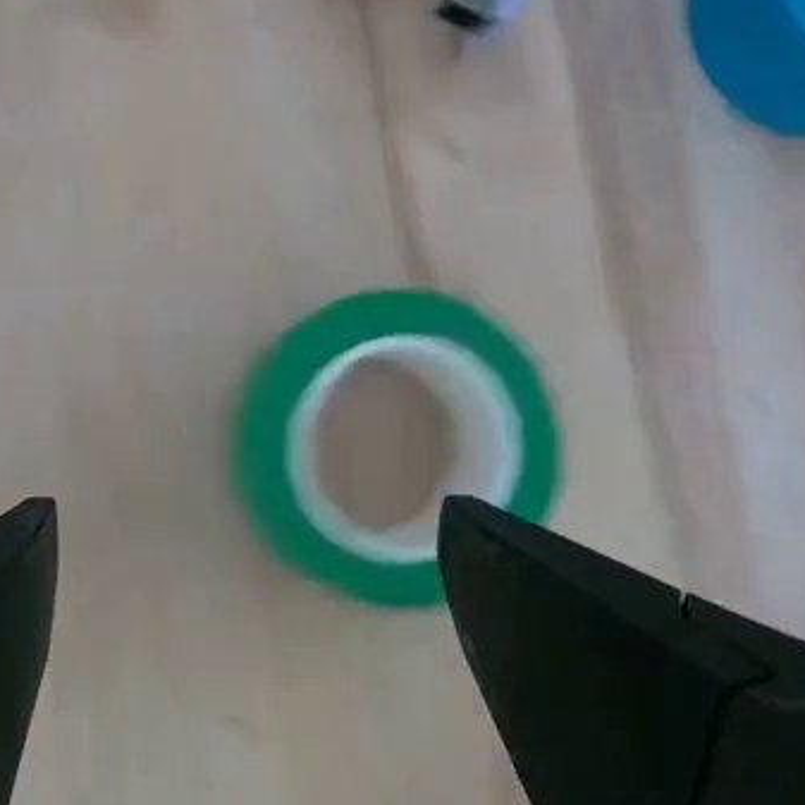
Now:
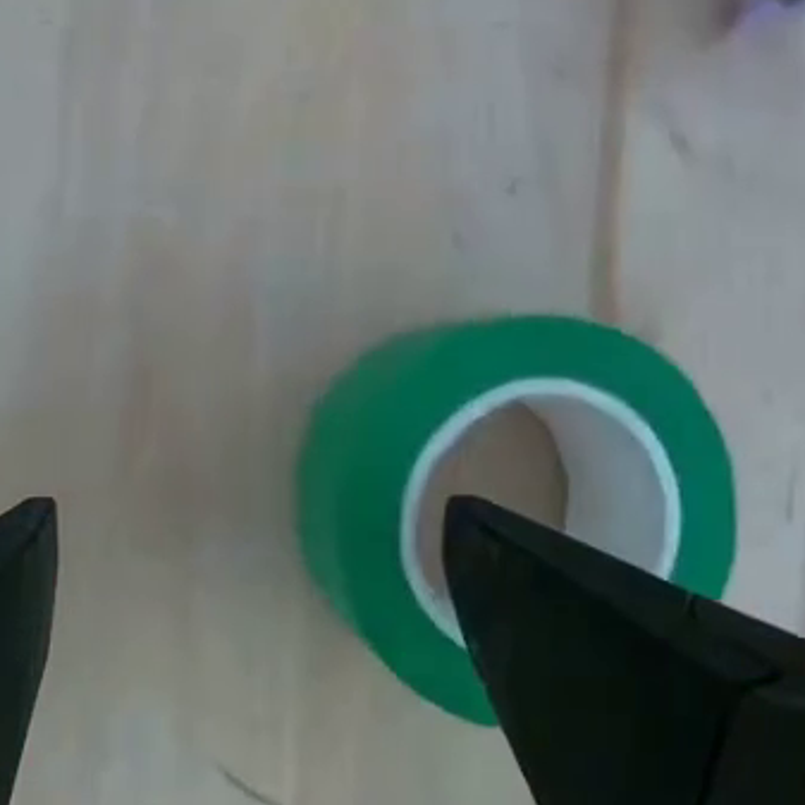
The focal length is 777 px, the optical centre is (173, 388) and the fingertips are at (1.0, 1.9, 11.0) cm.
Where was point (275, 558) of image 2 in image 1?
[223, 519]
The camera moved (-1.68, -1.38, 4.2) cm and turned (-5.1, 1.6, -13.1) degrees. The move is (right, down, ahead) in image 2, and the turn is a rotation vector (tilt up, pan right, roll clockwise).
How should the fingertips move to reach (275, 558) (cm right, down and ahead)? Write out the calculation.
In image 1: (223, 519)
Lens distortion: small
Without the rotation = (223, 519) rotated by (5.1, -1.6, 13.1) degrees = (178, 455)
Parallax in y = 455 - 558 = -103 px
Pixels from centre = 455 - 388 = 67 px
Depth = (focal length * move down - pixels from centre * move ahead) / parallax = (777 * (-1.38) - 67 * 4.2) / (-103) = (-1072.26 - 281.4) / (-103) = -1353.66 / (-103) = 13.1 cm
Right of the camera = (x - centre x) * depth / focal length = (275 - 173) * 13.1 / 777 = 1.7 cm
Down from the camera = (y - centre y) * depth / focal length = (558 - 388) * 13.1 / 777 = 2.9 cm
Offset = (right, down, depth) - fingertips = (1.7, 2.9, 13.1) - (1.0, 1.9, 11.0) = (0.7, 1.0, 2.1) cm
Between the fingers? no
